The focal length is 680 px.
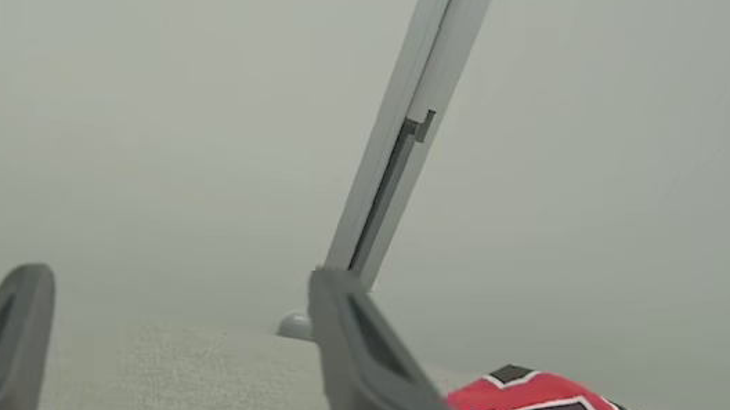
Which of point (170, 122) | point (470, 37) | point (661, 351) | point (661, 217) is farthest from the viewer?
point (661, 351)

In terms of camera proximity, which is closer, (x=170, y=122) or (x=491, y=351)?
(x=170, y=122)

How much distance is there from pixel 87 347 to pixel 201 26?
376 millimetres

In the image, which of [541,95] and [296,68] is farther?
[541,95]

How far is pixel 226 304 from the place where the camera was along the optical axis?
0.761 m

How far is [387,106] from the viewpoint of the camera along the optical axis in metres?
0.731

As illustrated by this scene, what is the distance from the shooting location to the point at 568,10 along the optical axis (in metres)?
0.743

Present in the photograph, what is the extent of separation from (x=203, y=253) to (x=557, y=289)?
0.422m

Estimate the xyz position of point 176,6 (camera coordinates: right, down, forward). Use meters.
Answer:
(-0.179, -0.191, 0.634)

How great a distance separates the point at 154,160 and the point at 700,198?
615 millimetres

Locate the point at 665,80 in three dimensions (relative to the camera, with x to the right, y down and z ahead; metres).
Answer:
(0.305, -0.128, 0.797)

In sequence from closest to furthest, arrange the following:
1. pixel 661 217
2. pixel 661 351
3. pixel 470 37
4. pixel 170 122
pixel 170 122
pixel 470 37
pixel 661 217
pixel 661 351

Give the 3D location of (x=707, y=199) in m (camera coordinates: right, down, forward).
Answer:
(0.378, -0.004, 0.866)

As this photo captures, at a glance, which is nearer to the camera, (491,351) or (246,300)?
(246,300)

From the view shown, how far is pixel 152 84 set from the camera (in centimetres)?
65.3

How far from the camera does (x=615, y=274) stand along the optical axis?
0.875 metres

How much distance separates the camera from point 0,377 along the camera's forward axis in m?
0.072

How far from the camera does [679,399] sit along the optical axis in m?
0.974

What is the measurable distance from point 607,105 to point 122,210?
52.6 centimetres

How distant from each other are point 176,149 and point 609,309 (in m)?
0.557

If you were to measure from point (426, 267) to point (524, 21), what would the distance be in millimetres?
280

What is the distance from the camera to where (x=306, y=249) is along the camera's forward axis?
0.760 metres

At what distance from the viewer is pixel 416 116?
2.452 feet
